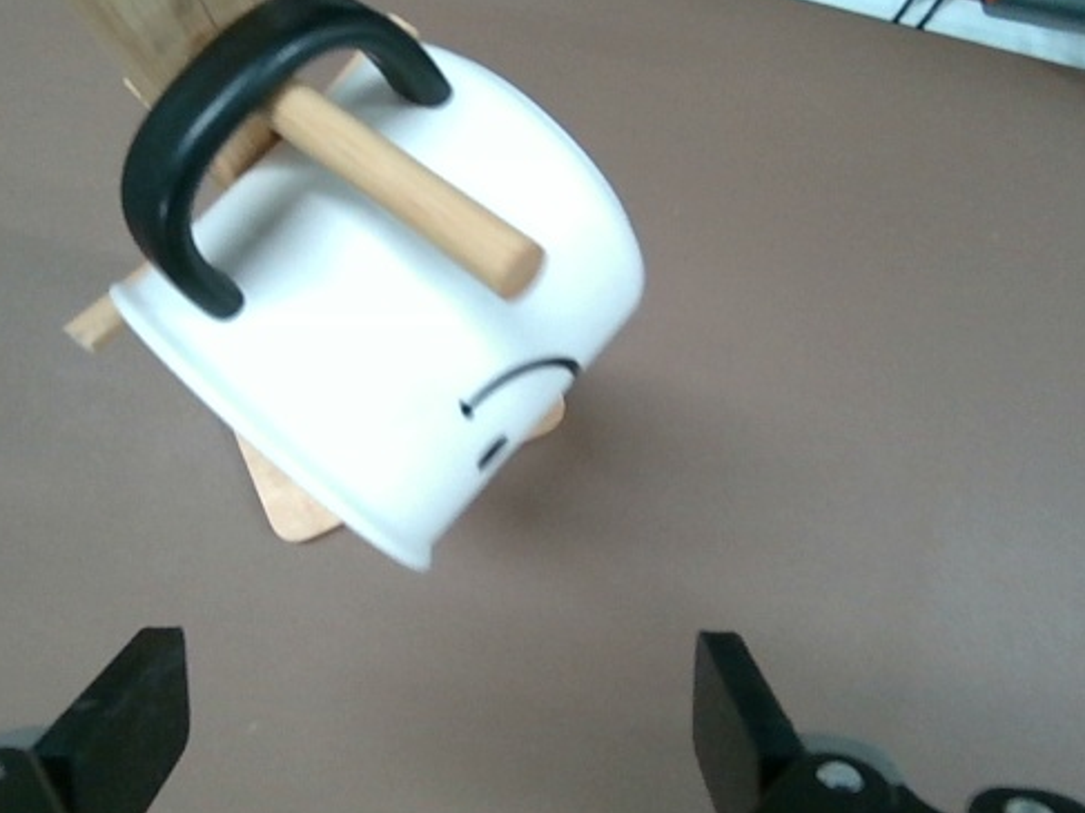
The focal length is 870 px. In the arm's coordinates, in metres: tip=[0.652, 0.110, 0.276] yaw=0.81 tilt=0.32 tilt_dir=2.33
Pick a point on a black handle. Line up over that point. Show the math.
Black handle: pixel (252, 59)
Where the gripper would land: (470, 602)
Gap right in the image ≈ -0.027 m
Gap up in the image ≈ 0.101 m
Image right, in the arm's axes = (cos(yaw), sin(yaw)) = (cos(0.81), sin(0.81)) = (0.689, 0.724)
Image up, in the arm's axes = (-sin(yaw), cos(yaw)) = (-0.724, 0.689)
Move = gap right × image right + gap up × image up = -0.027 × (0.689, 0.724) + 0.101 × (-0.724, 0.689) = (-0.092, 0.050) m
New position = tip + move = (0.652, 0.110) + (-0.092, 0.050) = (0.560, 0.160) m
Length of the move = √((-0.092)² + 0.050²) = 0.105 m
Lined up to begin with (within 0.02 m)? 0.105 ≥ 0.02, so no
